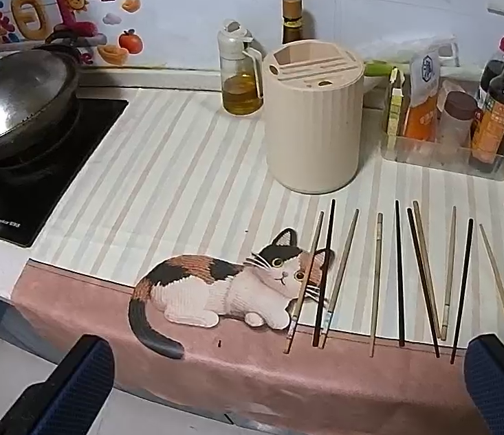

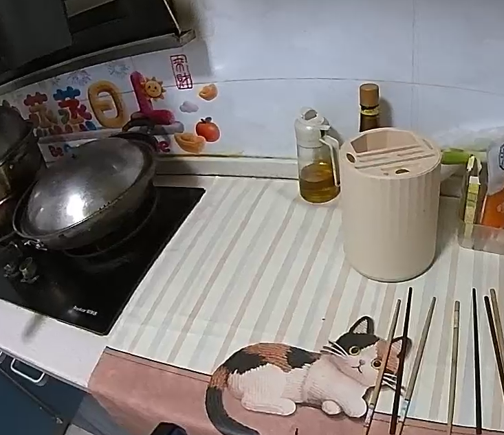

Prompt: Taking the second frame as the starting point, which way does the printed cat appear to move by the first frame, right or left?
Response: left

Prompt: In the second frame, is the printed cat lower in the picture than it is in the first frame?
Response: yes

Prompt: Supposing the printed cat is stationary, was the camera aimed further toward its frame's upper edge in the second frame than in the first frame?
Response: yes

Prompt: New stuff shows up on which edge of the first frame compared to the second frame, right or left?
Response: right

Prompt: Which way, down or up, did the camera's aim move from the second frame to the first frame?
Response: down

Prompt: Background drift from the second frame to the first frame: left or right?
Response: left

